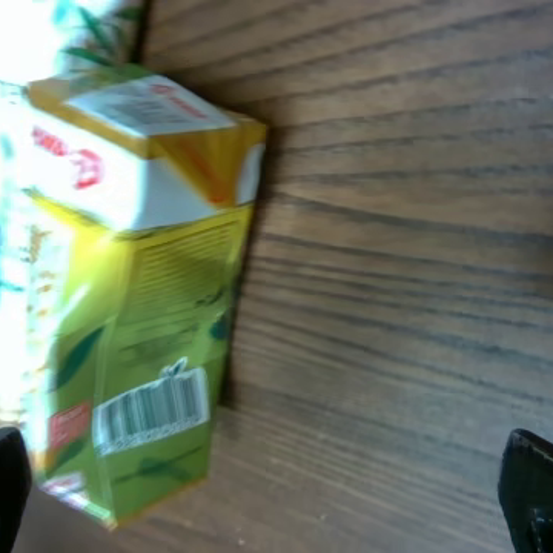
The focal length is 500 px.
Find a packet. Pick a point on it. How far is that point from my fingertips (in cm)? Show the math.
Where the fingertips would meet: at (260, 457), depth ≈ 9.5 cm
Packet: at (140, 166), depth ≈ 10.5 cm
Ahead = object depth - fingertip depth = 10.5 - 9.5 = 1.0 cm
Right of the fingertips ≈ -2.5 cm
Down from the fingertips ≈ -5.8 cm
Straight-line distance = √(ahead² + right² + down²) = √(1.0² + (-2.5)² + (-5.8)²) = 6.4 cm
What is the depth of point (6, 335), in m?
0.184
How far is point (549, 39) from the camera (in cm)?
9.9
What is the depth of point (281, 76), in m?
0.134
